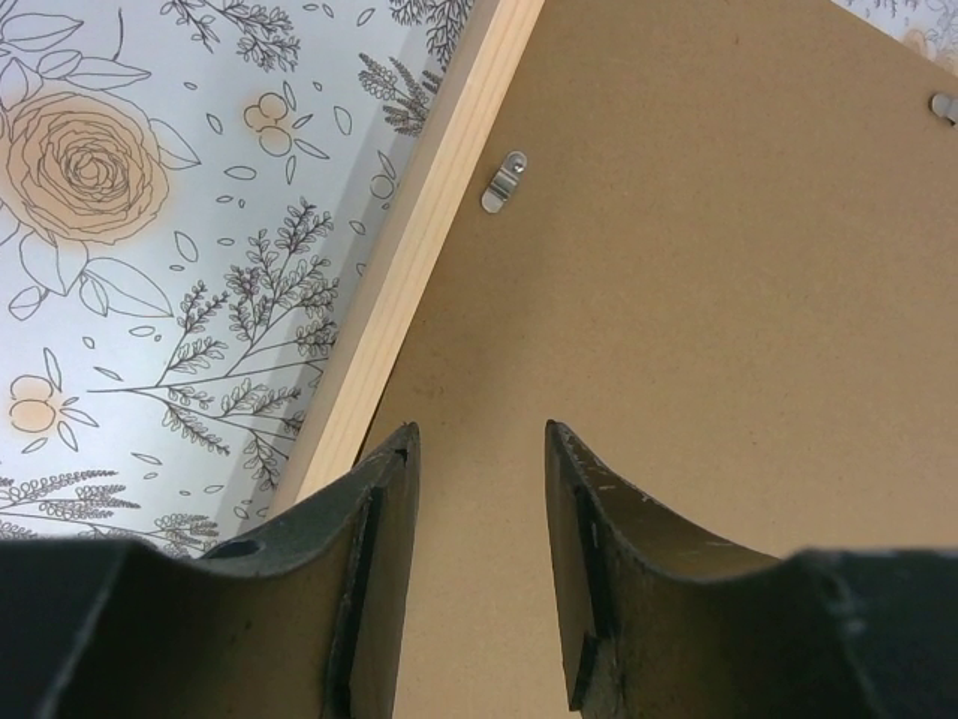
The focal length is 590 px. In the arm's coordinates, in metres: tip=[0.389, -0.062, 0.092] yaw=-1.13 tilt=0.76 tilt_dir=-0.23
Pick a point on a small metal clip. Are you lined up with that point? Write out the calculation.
Small metal clip: at (503, 183)
Spot straight below the gripper: (393, 375)
Error right in the picture ≈ 0.046 m
Error up in the picture ≈ 0.062 m
Picture right, in the arm's axes = (cos(yaw), sin(yaw)) = (cos(-1.13), sin(-1.13)) = (0.427, -0.904)
Picture up, in the arm's axes = (-sin(yaw), cos(yaw)) = (0.904, 0.427)
Move = error right × picture right + error up × picture up = 0.046 × (0.427, -0.904) + 0.062 × (0.904, 0.427) = (0.076, -0.015) m
New position = tip + move = (0.389, -0.062) + (0.076, -0.015) = (0.465, -0.077) m
Distance to move = √(0.076² + (-0.015)²) = 0.077 m
Lined up (within 0.02 m)? 0.077 ≥ 0.02, so no
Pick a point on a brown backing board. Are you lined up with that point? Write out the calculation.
Brown backing board: at (710, 283)
Spot straight below the gripper: (393, 375)
Error right in the picture ≈ 0.144 m
Error up in the picture ≈ 0.021 m
Picture right, in the arm's axes = (cos(yaw), sin(yaw)) = (cos(-1.13), sin(-1.13)) = (0.427, -0.904)
Picture up, in the arm's axes = (-sin(yaw), cos(yaw)) = (0.904, 0.427)
Move = error right × picture right + error up × picture up = 0.144 × (0.427, -0.904) + 0.021 × (0.904, 0.427) = (0.080, -0.121) m
New position = tip + move = (0.389, -0.062) + (0.080, -0.121) = (0.469, -0.183) m
Distance to move = √(0.080² + (-0.121)²) = 0.145 m
Lined up (within 0.02 m)? 0.145 ≥ 0.02, so no
